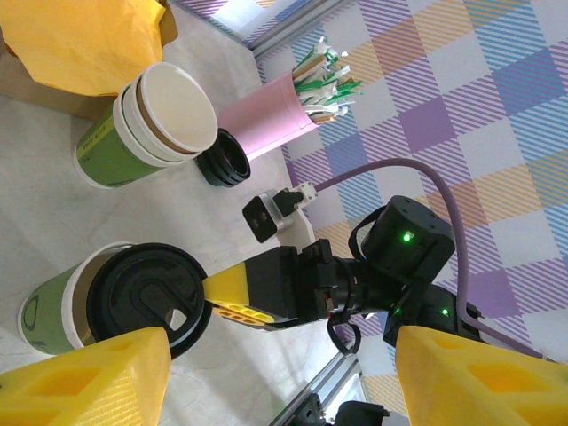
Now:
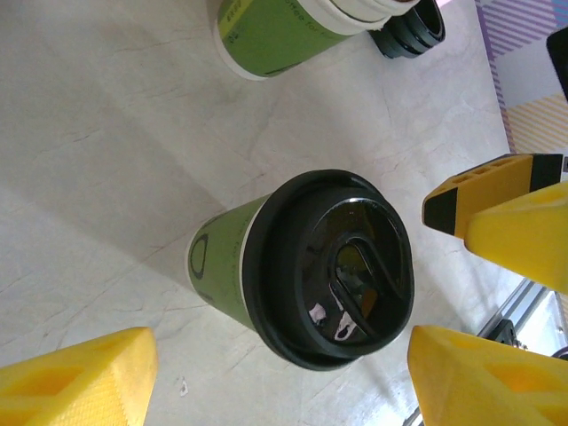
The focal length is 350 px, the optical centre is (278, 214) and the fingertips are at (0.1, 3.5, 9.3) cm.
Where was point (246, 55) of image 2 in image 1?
[94, 171]
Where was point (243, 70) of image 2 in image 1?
[92, 181]
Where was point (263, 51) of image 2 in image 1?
[104, 169]
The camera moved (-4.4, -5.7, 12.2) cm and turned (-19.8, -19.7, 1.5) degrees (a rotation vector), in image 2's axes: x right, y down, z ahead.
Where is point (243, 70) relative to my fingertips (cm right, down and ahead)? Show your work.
Match in image 1: (92, 181)
Lens distortion: small, but the shift is too small to rely on once the turn is undone
Estimated depth ≈ 26.1 cm
Right of the camera = (x − centre x) × depth / focal length = (243 − 278) × 26.1 / 350 = -2.6 cm
Down from the camera = (y − centre y) × depth / focal length = (70 − 214) × 26.1 / 350 = -10.7 cm
Offset = (right, down, depth) − fingertips = (-2.6, -10.7, 26.1) − (0.1, 3.5, 9.3) = (-2.7, -14.2, 16.8) cm
Between the fingers? no
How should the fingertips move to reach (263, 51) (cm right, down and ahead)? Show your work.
Match in image 1: (104, 169)
Lens distortion: small
With the camera's turn undone = (104, 169) rotated by (19.8, 19.7, -1.5) degrees = (225, 49)
Shift in x = 225 − 263 = -38 px
Pixels from centre = 225 − 278 = -53 px
Depth = (focal length × move right − pixels from centre × move ahead) / shift = (350 × (-4.4) − (-53) × 12.2) / (-38) = (-1540 − (-646.6)) / (-38) = -893.4 / (-38) = 23.5 cm
Right of the camera ≈ -1.1 cm
Down from the camera ≈ -11.1 cm
Offset = (right, down, depth) − fingertips = (-1.1, -11.1, 23.5) − (0.1, 3.5, 9.3) = (-1.2, -14.6, 14.2) cm
Between the fingers? no
